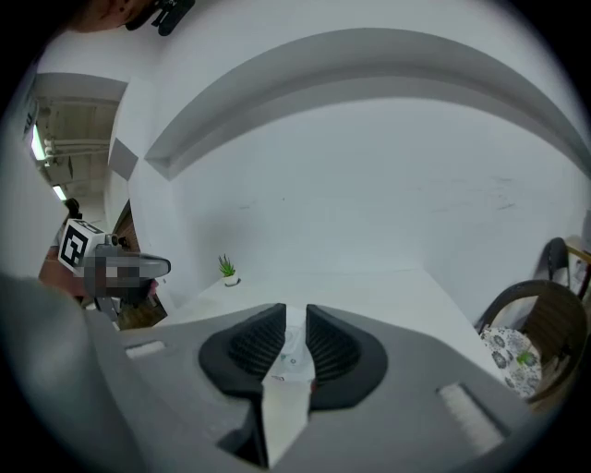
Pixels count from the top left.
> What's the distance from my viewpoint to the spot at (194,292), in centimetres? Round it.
81 cm
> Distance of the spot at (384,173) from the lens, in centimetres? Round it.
36 cm
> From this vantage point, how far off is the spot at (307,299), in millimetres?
380 mm
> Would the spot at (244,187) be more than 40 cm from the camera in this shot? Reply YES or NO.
YES
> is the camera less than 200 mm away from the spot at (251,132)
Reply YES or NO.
NO
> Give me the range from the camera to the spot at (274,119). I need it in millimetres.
407 mm
